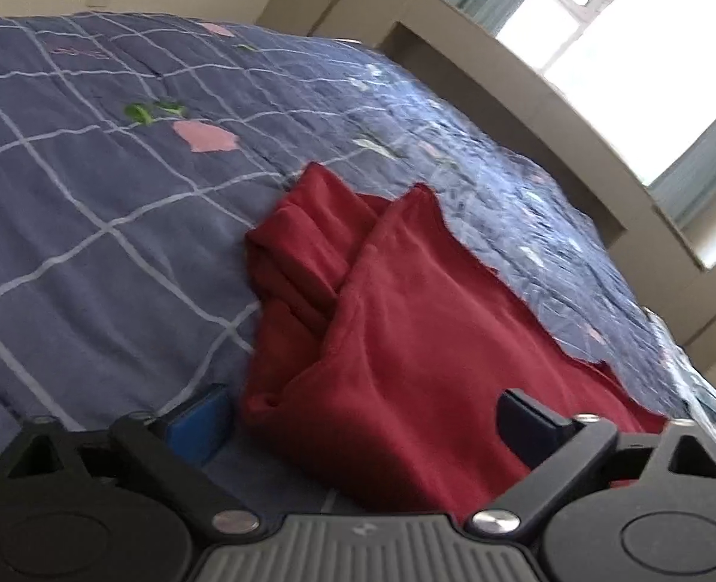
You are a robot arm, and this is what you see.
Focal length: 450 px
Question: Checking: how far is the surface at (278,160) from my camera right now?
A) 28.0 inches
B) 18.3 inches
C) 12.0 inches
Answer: C)

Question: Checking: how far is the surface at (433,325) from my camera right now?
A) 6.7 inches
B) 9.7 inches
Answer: B)

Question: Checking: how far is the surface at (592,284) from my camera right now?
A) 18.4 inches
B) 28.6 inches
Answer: B)

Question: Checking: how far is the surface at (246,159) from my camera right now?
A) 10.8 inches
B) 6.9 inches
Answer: A)

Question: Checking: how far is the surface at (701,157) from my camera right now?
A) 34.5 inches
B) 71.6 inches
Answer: B)

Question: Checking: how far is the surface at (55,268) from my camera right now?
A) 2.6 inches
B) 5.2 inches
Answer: B)

